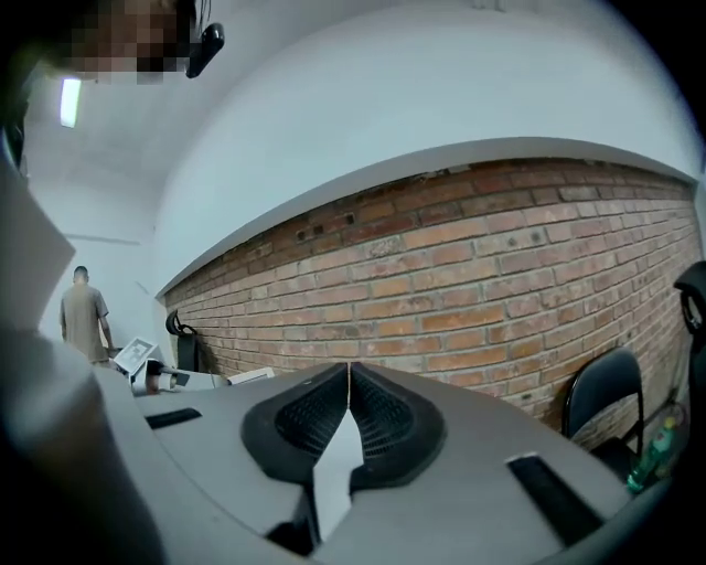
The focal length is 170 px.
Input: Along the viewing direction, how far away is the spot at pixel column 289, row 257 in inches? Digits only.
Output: 24.0
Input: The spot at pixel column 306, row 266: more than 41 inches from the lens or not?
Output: No.
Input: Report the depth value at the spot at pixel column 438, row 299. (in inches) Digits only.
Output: 16.7
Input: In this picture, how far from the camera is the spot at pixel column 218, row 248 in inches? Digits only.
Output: 25.5
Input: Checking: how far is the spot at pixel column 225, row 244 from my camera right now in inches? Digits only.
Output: 24.5
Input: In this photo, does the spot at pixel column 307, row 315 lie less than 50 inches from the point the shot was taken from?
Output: Yes.
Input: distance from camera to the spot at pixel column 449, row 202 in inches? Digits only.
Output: 16.4
